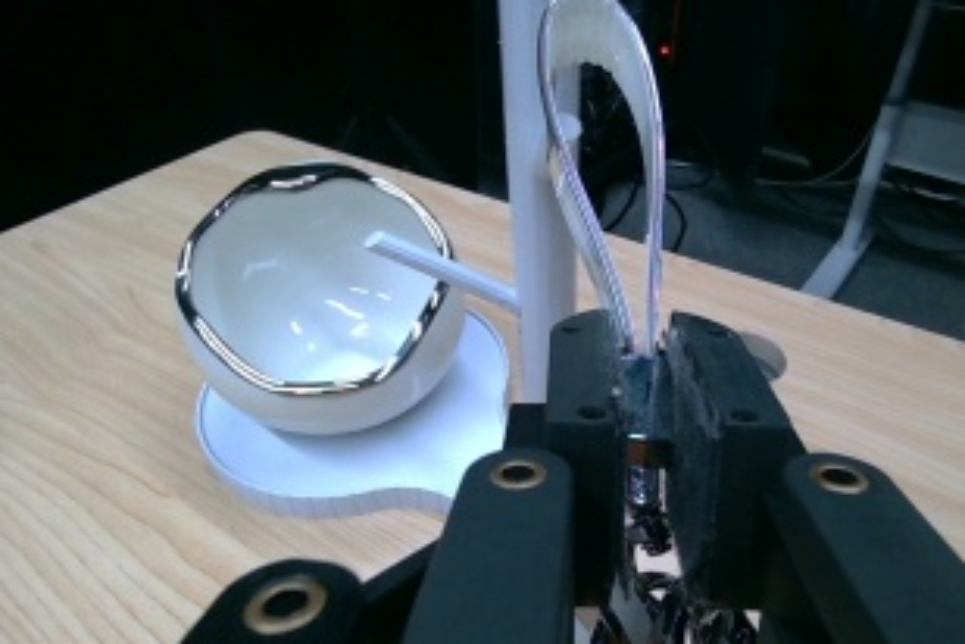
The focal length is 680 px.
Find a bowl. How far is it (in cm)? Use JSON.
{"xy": [320, 326], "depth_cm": 37.4}
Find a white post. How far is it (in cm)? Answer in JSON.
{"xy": [535, 211], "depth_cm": 19.2}
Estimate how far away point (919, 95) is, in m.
1.522
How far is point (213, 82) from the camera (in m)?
1.226
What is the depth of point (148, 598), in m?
0.291
